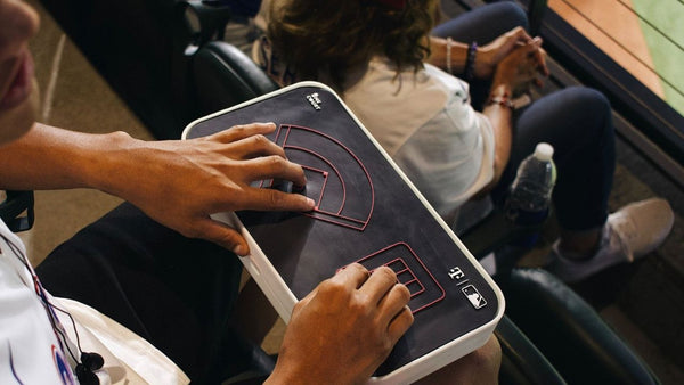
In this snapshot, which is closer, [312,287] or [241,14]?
[312,287]

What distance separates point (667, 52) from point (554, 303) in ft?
2.69

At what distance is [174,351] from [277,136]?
1.14 feet

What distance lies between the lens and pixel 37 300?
72 cm

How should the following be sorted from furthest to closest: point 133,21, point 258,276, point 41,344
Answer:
1. point 133,21
2. point 258,276
3. point 41,344

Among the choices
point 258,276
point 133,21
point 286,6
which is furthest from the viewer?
point 133,21

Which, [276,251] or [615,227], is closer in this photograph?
[276,251]

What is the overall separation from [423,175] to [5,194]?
68 cm

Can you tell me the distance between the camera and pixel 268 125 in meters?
0.86

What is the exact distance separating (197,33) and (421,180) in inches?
20.1

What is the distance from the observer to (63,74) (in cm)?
204

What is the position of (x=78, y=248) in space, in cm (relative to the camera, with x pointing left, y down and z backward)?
(39, 8, -93)

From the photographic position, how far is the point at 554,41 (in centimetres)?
165

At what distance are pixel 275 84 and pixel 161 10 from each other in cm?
39

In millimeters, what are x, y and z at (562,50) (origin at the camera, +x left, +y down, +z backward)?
(-576, -371, -1626)

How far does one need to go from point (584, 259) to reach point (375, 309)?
1.15m

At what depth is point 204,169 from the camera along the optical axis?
79 cm

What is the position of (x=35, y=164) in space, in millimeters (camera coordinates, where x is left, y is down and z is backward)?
(418, -38, -849)

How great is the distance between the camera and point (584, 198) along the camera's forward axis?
1.58m

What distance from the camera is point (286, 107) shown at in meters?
0.93

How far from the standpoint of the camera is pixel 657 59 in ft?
4.86

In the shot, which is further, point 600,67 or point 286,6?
point 600,67

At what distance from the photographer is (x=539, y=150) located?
1.36 metres
